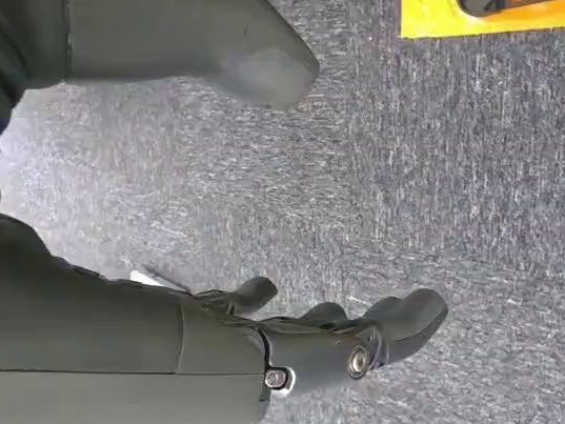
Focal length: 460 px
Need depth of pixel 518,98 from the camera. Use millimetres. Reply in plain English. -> Looking through the camera, pixel 518,98 is about 567mm away.
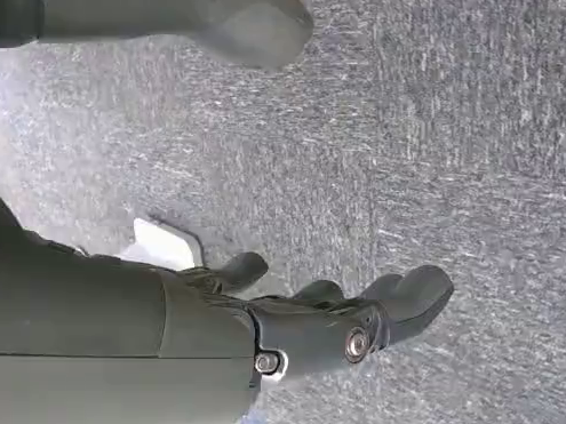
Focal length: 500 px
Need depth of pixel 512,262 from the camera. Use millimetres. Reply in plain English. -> Looking through the camera, pixel 512,262 is about 664mm away.
